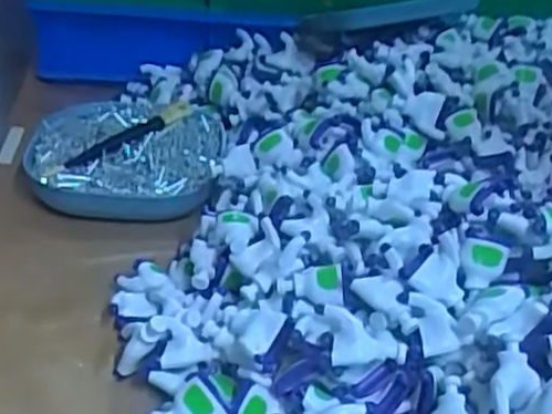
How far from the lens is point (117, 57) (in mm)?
750

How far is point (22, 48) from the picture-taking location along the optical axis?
1.04 metres

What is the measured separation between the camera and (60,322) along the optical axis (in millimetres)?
459

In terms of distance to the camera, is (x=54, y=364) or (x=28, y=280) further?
(x=28, y=280)

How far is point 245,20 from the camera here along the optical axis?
71.9 cm

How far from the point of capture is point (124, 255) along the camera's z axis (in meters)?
0.52

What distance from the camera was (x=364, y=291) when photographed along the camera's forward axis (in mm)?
400

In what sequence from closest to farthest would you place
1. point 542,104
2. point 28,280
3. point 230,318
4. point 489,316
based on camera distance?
point 489,316 → point 230,318 → point 28,280 → point 542,104

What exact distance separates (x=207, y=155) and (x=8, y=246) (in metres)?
0.16

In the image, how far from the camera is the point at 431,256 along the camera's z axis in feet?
1.34

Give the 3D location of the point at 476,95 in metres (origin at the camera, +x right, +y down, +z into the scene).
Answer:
(0.153, -0.085, 0.595)

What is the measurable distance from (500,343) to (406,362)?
0.150ft

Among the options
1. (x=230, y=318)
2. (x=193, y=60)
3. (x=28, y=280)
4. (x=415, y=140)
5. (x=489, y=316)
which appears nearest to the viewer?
(x=489, y=316)

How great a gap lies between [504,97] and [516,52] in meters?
0.05

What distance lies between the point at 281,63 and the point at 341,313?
329 mm

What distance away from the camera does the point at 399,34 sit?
64.2 centimetres

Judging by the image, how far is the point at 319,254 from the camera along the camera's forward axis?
0.45 m

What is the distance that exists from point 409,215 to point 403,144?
12.6cm

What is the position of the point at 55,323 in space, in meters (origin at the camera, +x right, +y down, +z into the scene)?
(-0.129, 0.069, 0.459)

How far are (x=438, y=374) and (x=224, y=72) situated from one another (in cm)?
38.7

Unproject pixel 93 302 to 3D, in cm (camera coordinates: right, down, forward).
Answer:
(-11.2, 5.8, 47.7)

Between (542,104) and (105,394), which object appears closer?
(105,394)

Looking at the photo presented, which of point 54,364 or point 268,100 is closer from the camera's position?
point 54,364
